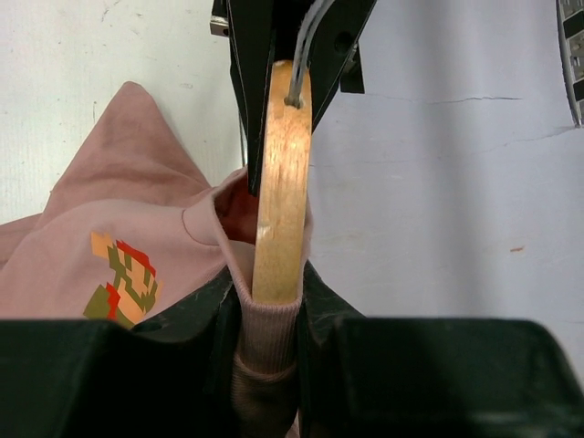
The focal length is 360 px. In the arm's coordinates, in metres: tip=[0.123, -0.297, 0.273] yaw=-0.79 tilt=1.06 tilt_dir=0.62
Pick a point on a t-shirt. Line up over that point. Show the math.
T-shirt: pixel (79, 255)
Spot straight below the gripper: (220, 272)
Error right in the picture ≈ -0.128 m
Error up in the picture ≈ 0.013 m
Picture right, in the arm's axes = (cos(yaw), sin(yaw)) = (cos(-0.79), sin(-0.79)) = (0.704, -0.710)
Picture up, in the arm's axes = (-sin(yaw), cos(yaw)) = (0.710, 0.704)
Move = error right · picture right + error up · picture up = -0.128 · (0.704, -0.710) + 0.013 · (0.710, 0.704) = (-0.081, 0.100) m
Target = tip + move = (0.123, -0.297) + (-0.081, 0.100) = (0.042, -0.197) m
Length of the move = √((-0.081)² + 0.100²) = 0.129 m
Already lined up (within 0.02 m)? 0.129 ≥ 0.02, so no
